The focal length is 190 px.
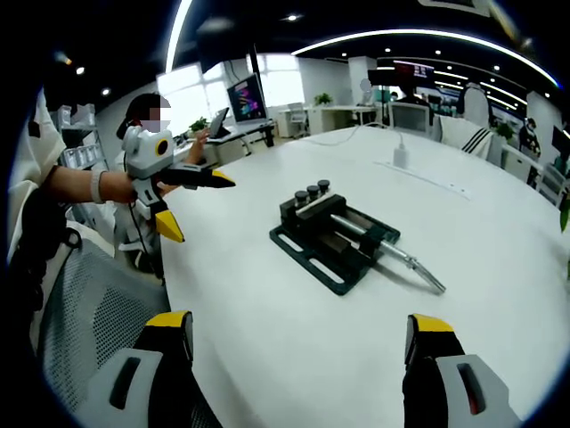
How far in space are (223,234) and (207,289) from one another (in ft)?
0.37

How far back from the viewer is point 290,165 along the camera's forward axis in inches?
21.47

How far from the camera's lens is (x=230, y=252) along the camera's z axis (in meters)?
0.27

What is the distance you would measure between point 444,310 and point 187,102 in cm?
487.4

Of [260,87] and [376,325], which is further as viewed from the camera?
[260,87]

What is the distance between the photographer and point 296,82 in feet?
13.04

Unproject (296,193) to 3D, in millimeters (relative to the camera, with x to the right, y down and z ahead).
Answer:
(3, -46, 264)

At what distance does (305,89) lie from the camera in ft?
13.60

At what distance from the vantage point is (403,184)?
37.7 centimetres

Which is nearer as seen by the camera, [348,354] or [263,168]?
[348,354]

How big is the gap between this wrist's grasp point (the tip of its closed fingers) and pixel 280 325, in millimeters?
67

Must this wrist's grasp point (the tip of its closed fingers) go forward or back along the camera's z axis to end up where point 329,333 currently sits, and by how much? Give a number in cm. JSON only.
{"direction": "forward", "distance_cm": 3.6}

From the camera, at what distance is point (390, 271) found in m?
0.21

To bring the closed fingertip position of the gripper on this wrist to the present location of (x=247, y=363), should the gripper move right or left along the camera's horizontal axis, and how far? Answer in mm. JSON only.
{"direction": "left", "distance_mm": 49}

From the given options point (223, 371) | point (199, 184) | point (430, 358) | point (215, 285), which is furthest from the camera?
point (199, 184)

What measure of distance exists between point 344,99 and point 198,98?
4179 millimetres

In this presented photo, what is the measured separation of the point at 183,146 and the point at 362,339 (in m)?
2.81

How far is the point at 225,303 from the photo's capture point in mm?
203

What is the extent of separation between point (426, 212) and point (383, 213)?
0.291ft

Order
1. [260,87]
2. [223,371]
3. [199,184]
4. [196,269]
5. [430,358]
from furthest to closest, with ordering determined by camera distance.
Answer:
1. [260,87]
2. [199,184]
3. [196,269]
4. [223,371]
5. [430,358]

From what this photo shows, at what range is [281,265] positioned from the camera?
9.58 inches

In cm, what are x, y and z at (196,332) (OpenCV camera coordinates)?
(-11.3, 12.2, 17.2)

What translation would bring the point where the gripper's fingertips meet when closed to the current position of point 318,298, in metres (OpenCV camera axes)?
(0.023, 0.017, 0.071)

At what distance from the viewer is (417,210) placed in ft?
0.96

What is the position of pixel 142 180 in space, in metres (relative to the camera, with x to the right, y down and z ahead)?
(-0.222, -0.067, 0.205)

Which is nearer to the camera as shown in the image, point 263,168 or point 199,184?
point 199,184

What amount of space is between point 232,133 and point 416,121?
6.159ft
